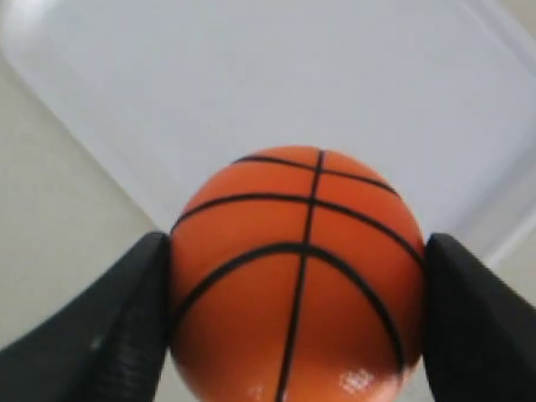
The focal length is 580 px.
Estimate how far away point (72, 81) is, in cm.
27.3
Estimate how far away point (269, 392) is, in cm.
6.5
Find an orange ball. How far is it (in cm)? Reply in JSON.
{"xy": [297, 277], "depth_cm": 9.7}
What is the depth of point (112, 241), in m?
0.270
